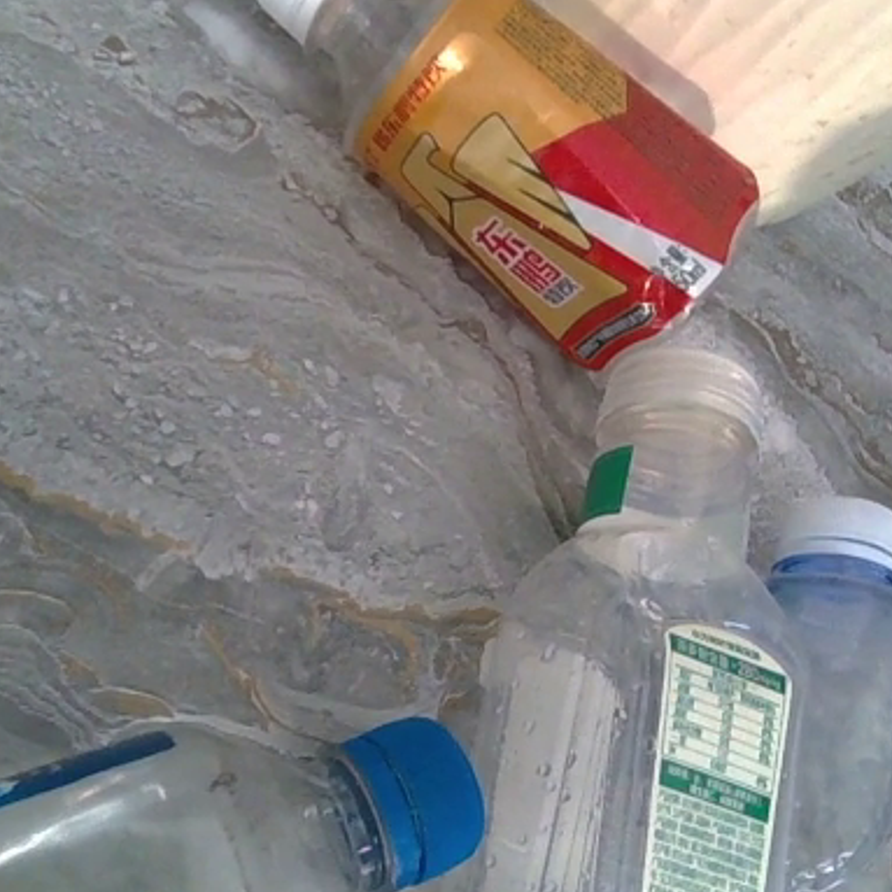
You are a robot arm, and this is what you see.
hand left of the orange-red labelled bottle @ (562, 152)?
=> Yes.
With a reach of 12 cm from the fingertips, would the gripper be able to touch the blue cap @ (427, 802) without moving the arm?
=> Yes.
The blue cap @ (427, 802) remains still. In the picture, must the orange-red labelled bottle @ (562, 152) travel down or up to get to it?
=> Down.
